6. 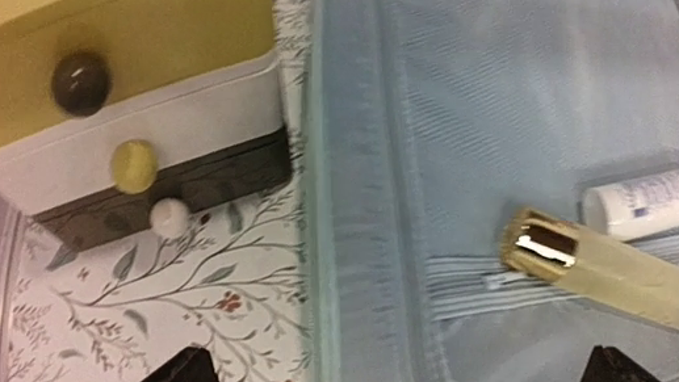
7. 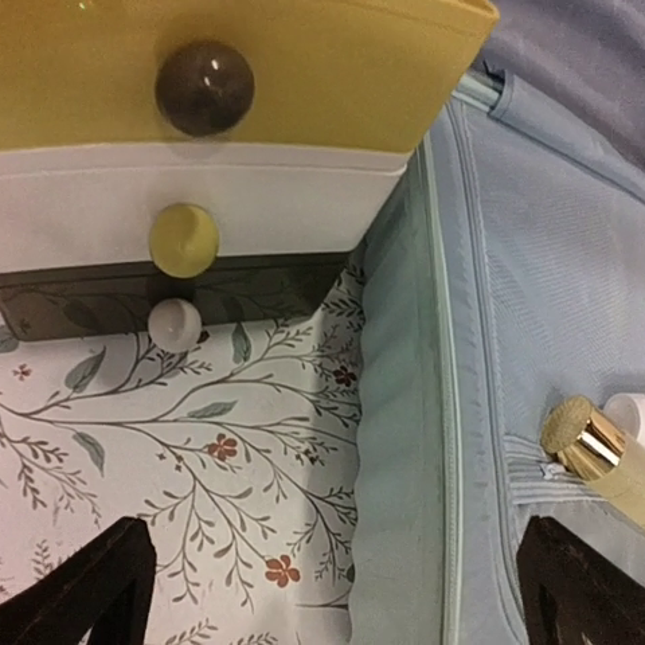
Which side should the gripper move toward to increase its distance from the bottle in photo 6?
left
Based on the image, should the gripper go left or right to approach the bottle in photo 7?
right
